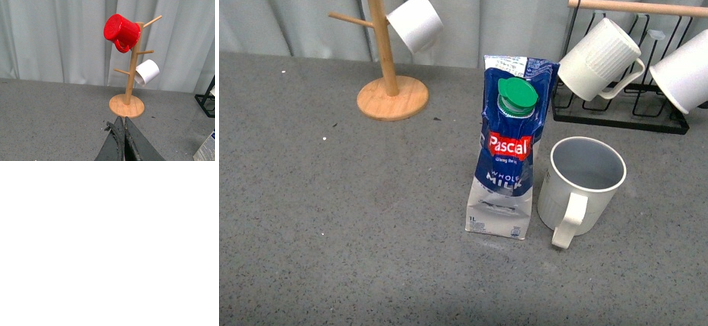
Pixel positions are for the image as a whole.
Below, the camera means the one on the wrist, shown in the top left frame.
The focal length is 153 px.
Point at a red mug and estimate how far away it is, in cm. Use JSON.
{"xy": [121, 30], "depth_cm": 36.1}
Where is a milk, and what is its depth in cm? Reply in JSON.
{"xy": [213, 152], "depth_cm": 33.9}
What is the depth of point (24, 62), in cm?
65.0
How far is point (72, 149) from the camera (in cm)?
40.7
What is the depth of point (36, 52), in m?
0.622
